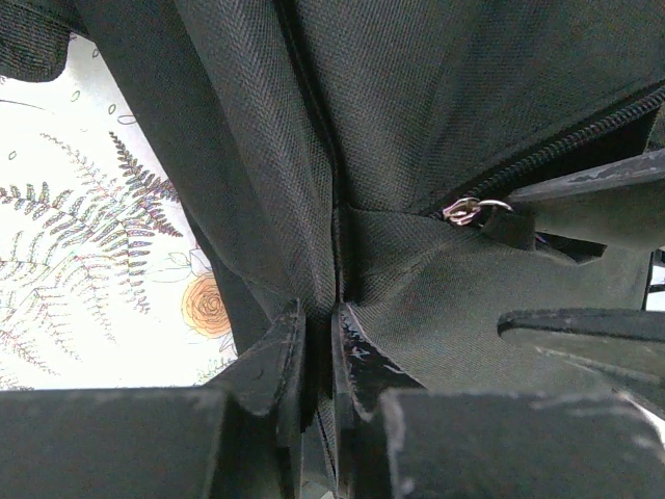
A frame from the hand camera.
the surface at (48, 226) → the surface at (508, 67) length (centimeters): 20
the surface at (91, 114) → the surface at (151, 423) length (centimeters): 21
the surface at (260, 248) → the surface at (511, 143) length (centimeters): 8
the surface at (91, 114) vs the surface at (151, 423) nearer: surface at (151, 423)
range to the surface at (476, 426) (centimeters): 3
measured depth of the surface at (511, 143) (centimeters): 13
